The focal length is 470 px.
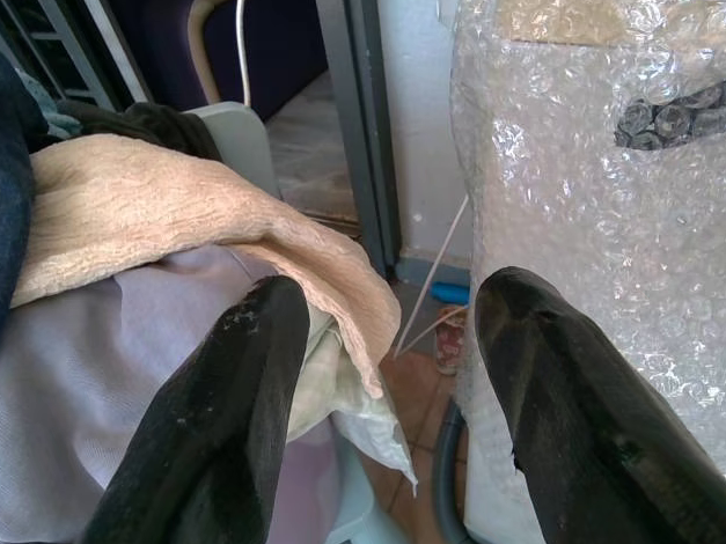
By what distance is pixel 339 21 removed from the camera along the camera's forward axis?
705 millimetres

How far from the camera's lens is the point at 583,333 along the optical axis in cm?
7.2

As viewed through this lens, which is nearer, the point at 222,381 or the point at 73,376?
the point at 222,381

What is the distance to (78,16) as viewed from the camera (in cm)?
99.0

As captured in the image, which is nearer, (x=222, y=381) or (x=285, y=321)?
(x=222, y=381)

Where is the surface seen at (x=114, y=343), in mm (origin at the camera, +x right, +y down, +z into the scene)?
(-94, 27, 176)

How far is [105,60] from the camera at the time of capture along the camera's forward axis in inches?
40.78

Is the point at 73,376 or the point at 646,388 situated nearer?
the point at 646,388

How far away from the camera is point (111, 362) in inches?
6.77

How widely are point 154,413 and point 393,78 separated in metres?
0.869

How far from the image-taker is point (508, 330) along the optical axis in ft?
0.276

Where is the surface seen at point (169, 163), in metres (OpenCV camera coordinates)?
(-0.092, -0.051, 0.222)

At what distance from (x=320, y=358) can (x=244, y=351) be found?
0.509 ft

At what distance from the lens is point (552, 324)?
0.239 ft

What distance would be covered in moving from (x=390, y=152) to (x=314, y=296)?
0.768m

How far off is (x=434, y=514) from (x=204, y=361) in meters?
0.858

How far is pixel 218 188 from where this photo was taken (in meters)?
0.211

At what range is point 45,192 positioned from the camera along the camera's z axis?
8.19 inches

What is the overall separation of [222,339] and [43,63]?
4.179ft

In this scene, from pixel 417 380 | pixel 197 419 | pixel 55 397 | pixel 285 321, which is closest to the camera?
pixel 197 419

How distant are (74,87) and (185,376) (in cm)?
126.4

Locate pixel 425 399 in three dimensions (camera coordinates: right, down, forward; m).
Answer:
(0.120, 0.245, 0.899)

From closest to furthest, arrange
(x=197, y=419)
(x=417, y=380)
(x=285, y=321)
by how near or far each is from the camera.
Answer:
(x=197, y=419) < (x=285, y=321) < (x=417, y=380)
